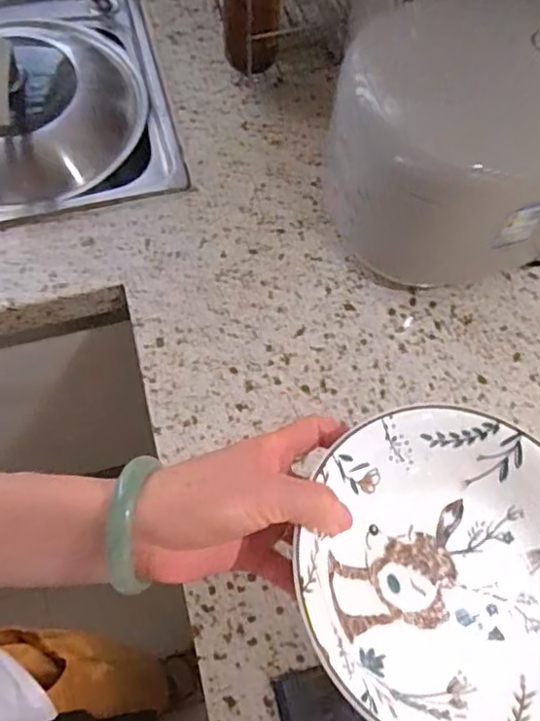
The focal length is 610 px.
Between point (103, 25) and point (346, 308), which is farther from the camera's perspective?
point (103, 25)

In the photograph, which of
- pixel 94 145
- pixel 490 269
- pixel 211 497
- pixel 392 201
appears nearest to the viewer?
pixel 211 497

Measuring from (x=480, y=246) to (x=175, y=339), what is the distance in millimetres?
327

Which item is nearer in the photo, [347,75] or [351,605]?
[351,605]

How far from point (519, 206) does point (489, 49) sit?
0.155 m

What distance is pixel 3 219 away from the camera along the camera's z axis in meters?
0.707

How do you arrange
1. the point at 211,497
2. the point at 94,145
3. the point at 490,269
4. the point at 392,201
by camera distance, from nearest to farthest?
1. the point at 211,497
2. the point at 392,201
3. the point at 490,269
4. the point at 94,145

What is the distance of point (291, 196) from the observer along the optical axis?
2.394ft

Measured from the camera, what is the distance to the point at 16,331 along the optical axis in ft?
2.294

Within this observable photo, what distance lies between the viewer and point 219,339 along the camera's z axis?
2.142 ft

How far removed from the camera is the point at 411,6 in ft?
1.915

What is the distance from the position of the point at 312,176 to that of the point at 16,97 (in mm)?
375

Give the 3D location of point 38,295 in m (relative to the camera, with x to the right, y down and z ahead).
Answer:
(-0.252, -0.072, 0.671)

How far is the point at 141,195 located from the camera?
72.5 cm

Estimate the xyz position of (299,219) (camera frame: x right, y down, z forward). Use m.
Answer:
(0.035, -0.167, 0.716)

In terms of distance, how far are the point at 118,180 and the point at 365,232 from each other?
1.047 ft

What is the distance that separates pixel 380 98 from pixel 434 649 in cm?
54.1

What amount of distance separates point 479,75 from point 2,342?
0.592 m

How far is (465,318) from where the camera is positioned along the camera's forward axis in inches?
26.38

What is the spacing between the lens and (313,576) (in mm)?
311

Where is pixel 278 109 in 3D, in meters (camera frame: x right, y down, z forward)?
(0.012, -0.329, 0.790)

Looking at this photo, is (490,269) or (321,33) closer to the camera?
(490,269)

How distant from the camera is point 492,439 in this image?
35.7 centimetres
